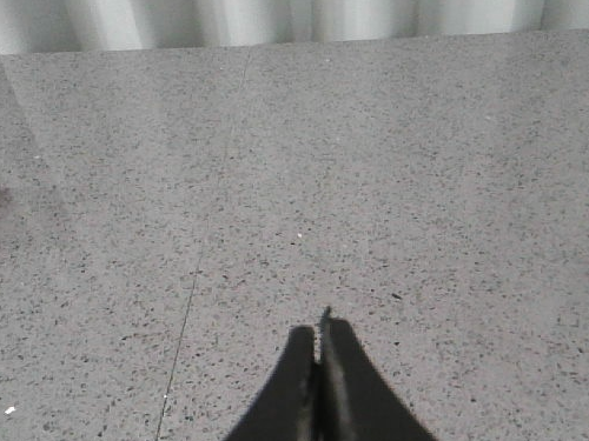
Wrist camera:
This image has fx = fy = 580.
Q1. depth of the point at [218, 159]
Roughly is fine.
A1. It's about 0.46 m away.

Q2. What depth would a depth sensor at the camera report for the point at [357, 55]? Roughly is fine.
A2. Looks like 0.58 m.

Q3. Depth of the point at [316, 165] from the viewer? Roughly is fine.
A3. It's roughly 0.44 m from the lens.

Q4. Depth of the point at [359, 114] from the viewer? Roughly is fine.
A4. 0.50 m.

